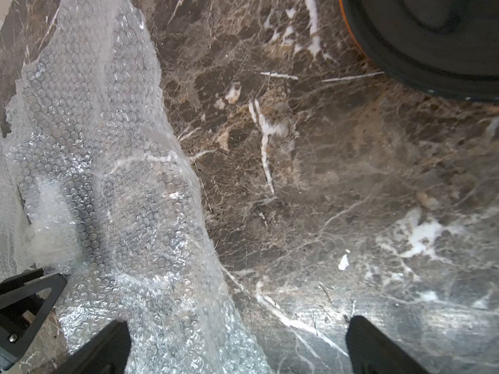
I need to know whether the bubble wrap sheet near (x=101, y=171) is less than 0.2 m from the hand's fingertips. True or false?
false
